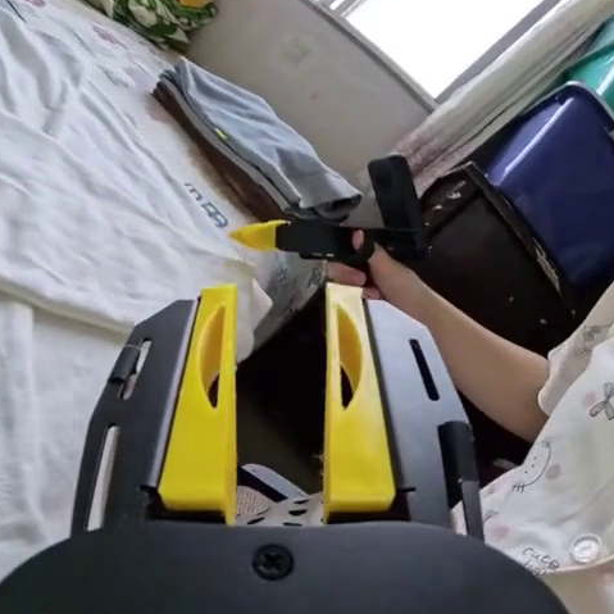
Does the point at (444, 406) lie farther from the camera than the point at (248, 26)?
No

In the actual world, the point at (450, 113) is how far from the point at (408, 1) (cm)?
roughly 89.1 centimeters

Distance of the point at (253, 72) from the lens (cm)?
Close to 145.4 centimeters.

Figure out the depth difference between the point at (87, 48) and the closer point at (137, 476)
Give it in cm.
Around 48.9 centimeters deeper.

How far is the point at (408, 1) from me, looking through this camera (cm)?
I'd estimate 142.3 centimeters.

Give me the depth of the point at (450, 113). Give it in cm.
It's roughly 117.1 centimeters from the lens.

Estimate the distance that separates the point at (137, 476) and the point at (87, 48). Give it in cm.
Just about 87.3 centimeters.

